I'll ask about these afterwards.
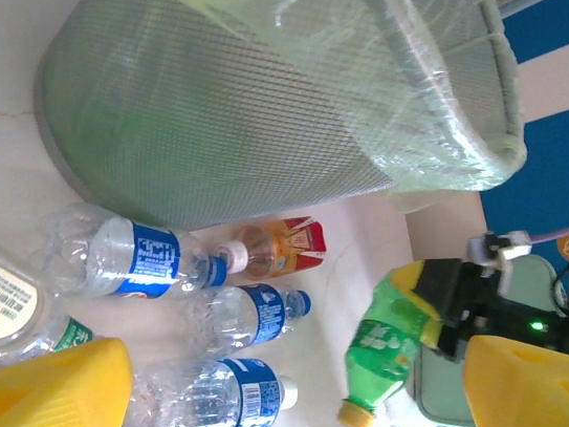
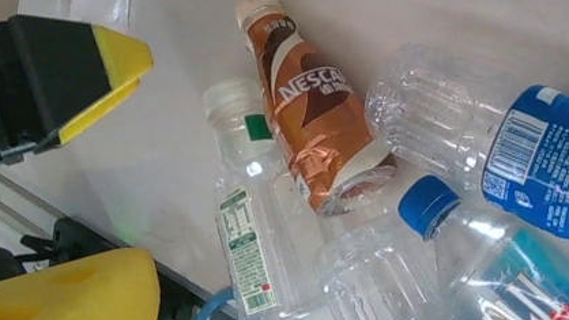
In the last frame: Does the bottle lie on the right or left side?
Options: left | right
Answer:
right
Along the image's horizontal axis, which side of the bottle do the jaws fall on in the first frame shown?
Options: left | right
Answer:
right
